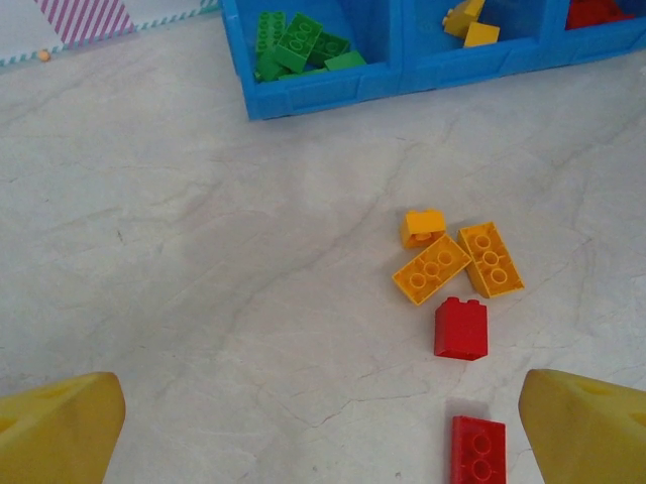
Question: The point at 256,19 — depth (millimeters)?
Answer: I'd say 479 mm.

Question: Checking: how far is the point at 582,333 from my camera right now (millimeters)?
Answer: Its depth is about 326 mm.

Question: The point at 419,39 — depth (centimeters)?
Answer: 46.5 cm.

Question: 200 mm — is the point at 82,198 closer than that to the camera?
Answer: no

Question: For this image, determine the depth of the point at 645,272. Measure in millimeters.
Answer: Roughly 347 mm from the viewpoint.

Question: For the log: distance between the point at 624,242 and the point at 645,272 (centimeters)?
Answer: About 3.1 cm apart.

